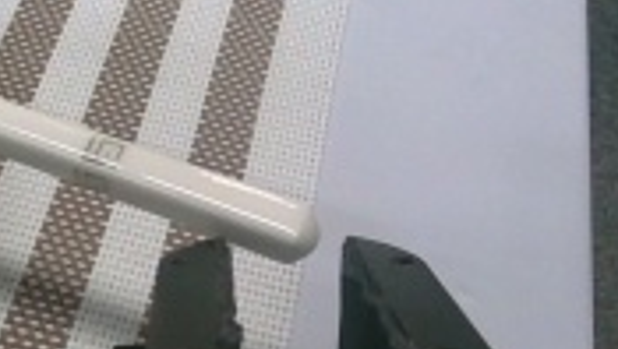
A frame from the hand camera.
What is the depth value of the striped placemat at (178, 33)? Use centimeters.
17.2 centimeters
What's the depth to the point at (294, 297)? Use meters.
0.140 meters
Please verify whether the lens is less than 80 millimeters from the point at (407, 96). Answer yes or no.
no
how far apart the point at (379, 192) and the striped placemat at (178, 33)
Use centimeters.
5.7 centimeters
